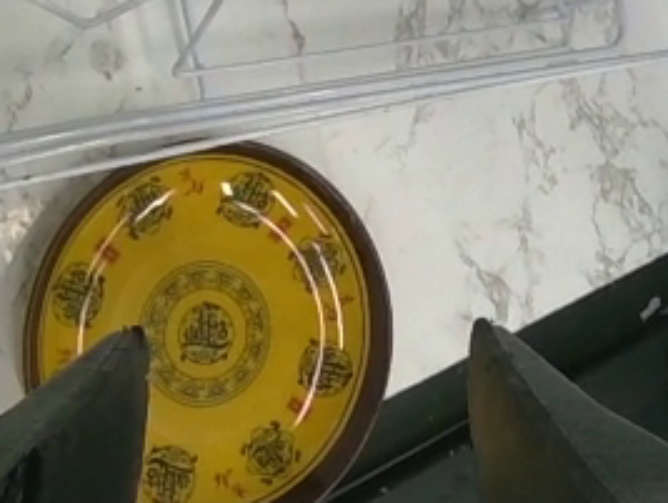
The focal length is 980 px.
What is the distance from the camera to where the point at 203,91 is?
0.378 metres

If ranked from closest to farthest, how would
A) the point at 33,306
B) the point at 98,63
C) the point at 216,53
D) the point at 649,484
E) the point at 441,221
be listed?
the point at 649,484
the point at 33,306
the point at 98,63
the point at 216,53
the point at 441,221

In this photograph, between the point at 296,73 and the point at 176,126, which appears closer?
the point at 176,126

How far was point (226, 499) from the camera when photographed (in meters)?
0.375

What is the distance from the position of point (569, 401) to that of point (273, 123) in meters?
0.297

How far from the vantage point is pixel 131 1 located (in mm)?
357

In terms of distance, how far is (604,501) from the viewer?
0.269 ft

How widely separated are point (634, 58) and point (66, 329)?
321 millimetres

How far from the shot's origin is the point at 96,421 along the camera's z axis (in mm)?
113

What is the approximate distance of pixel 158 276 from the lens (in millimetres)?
362

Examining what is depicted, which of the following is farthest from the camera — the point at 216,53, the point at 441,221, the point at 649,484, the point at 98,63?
the point at 441,221

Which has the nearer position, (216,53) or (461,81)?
(216,53)

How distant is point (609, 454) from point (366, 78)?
1.108 ft

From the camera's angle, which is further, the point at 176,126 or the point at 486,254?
the point at 486,254

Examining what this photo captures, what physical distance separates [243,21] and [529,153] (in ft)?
0.524

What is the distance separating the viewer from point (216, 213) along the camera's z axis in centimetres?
37.2

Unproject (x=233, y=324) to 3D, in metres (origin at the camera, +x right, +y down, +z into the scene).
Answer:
(-0.039, 0.028, 0.379)

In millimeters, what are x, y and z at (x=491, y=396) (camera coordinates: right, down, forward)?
(20, 19, 127)

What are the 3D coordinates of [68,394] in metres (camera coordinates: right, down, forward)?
(-0.030, 0.016, 0.112)

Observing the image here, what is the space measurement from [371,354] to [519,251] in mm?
105

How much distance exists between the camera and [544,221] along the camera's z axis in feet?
1.564

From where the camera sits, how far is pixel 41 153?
33.9cm

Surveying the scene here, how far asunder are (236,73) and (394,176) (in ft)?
0.279
